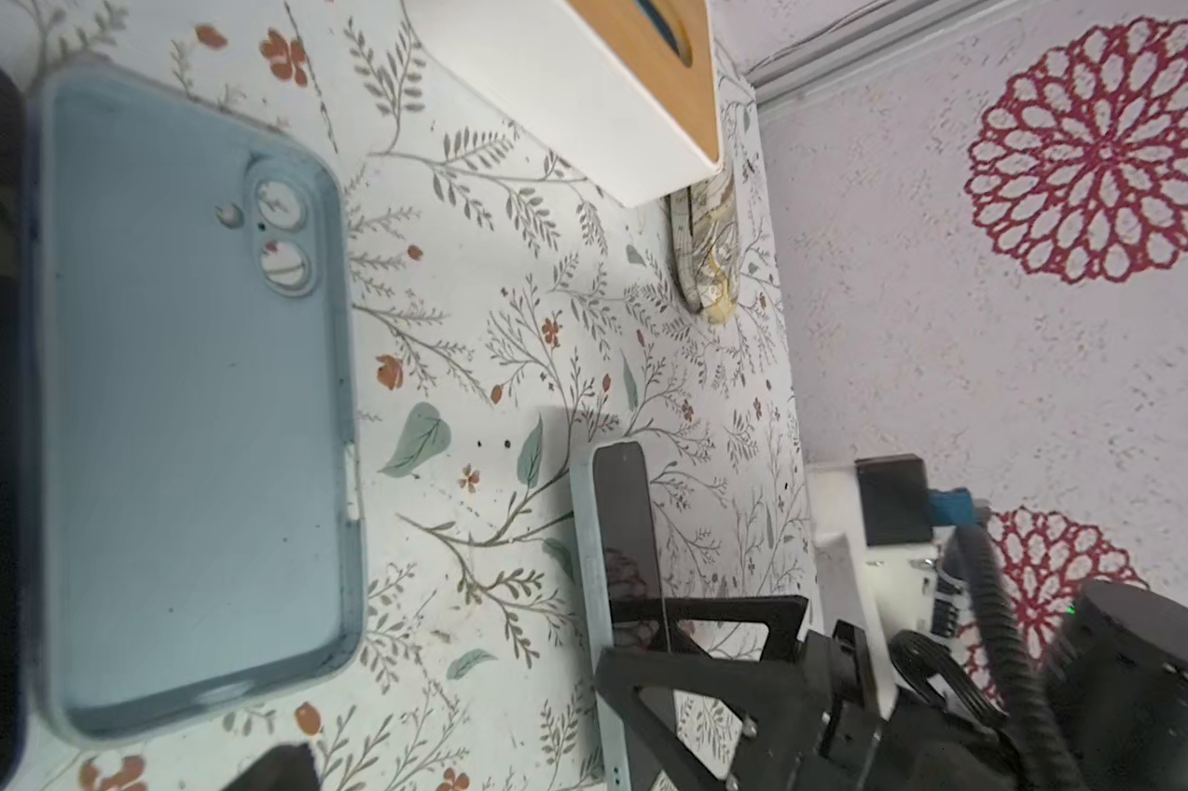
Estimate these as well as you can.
Measured against the phone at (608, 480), the pale blue case at (198, 569) falls to the left in the image.
In distance from the camera, the phone compared with the pale blue case at (198, 569) is farther.
